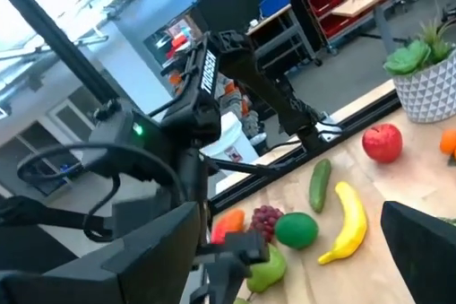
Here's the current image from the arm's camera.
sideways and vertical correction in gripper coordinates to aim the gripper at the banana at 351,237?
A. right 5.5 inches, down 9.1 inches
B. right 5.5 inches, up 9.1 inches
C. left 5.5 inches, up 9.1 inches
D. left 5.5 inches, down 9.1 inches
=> A. right 5.5 inches, down 9.1 inches
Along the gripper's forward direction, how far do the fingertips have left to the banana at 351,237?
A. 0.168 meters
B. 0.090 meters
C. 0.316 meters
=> C. 0.316 meters
